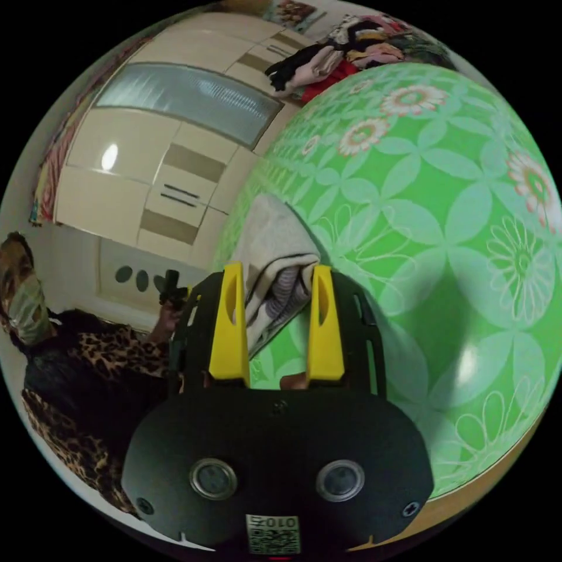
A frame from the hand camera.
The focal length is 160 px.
- Determine whether point [387, 320] or point [385, 168] is closer to the camera.
- Point [387, 320].
- What is the distance between the camera and point [321, 244]?
- Approximately 19.9 cm.
- From where this photo was taken, how far away is point [260, 378]?
- Approximately 23.3 cm.
- Quick one: depth of point [326, 259]?
- Approximately 18.6 cm.
- Quick check: how far is point [260, 378] from point [385, 168]?
- Approximately 33.1 cm.
